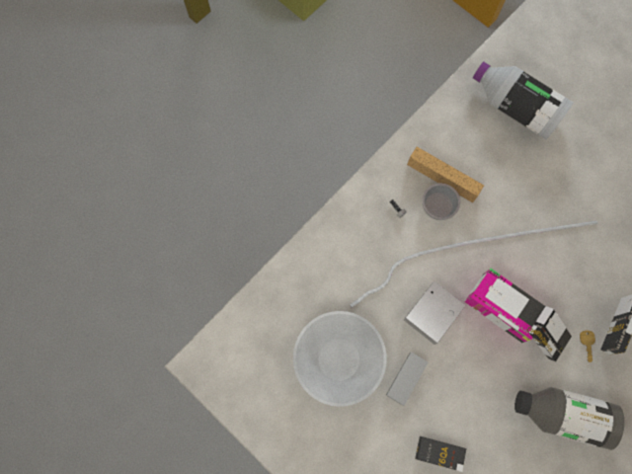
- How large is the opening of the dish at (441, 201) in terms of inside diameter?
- 5.0 cm
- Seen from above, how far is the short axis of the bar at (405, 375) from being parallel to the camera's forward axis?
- 58°
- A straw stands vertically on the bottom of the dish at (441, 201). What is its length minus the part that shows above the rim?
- 1.8 cm
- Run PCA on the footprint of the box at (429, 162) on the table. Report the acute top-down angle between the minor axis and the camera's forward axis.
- 33°
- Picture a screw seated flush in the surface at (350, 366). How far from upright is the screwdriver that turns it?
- 0°
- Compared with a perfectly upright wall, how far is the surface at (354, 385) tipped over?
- 44°
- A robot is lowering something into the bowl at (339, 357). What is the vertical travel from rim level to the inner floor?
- 3.3 cm
